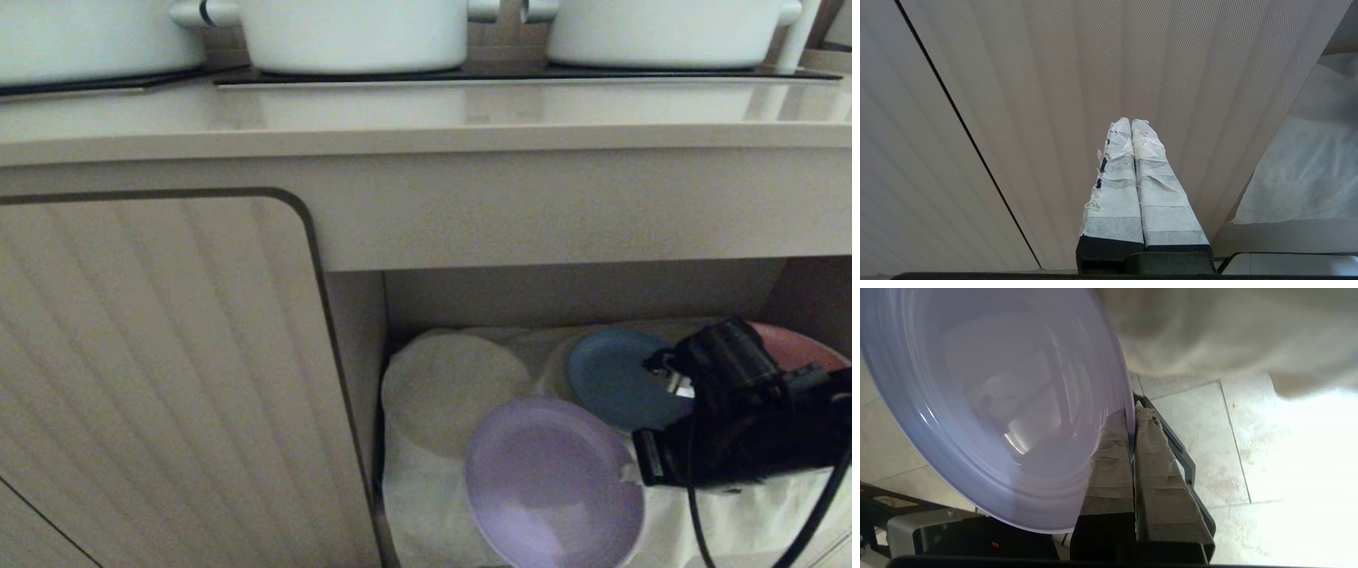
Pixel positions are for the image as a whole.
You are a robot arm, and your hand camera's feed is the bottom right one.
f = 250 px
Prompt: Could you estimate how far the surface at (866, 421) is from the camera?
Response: I'd say 108.4 centimeters.

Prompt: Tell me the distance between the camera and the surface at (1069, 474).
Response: About 20.1 centimeters.

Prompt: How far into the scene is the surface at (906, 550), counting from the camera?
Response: I'd say 36.1 centimeters.

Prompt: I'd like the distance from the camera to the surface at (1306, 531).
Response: Roughly 62.8 centimeters.

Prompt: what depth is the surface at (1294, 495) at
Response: Somewhere near 61.9 centimeters.

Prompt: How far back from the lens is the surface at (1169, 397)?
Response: 67.6 centimeters, roughly.

